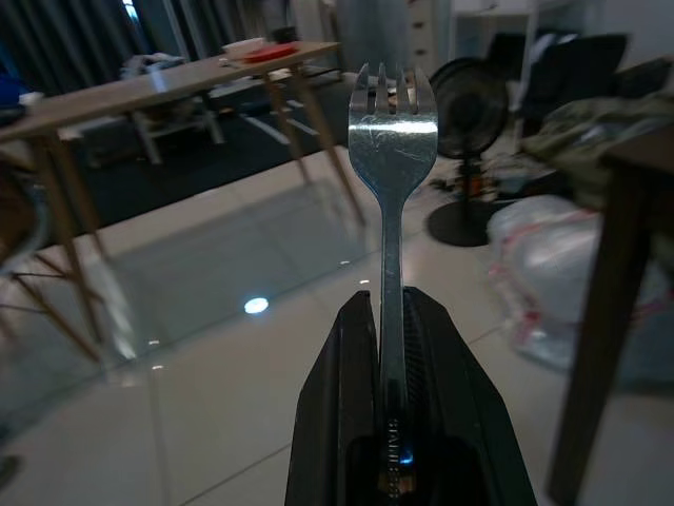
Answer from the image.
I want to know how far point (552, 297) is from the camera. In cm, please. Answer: about 95.4 centimetres
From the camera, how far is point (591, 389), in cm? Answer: about 57.3 centimetres
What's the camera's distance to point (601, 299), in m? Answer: about 0.494 metres
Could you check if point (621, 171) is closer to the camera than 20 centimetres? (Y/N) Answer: N
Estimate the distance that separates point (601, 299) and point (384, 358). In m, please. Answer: about 0.510 metres
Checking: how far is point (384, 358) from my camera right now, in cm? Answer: about 8.2 centimetres
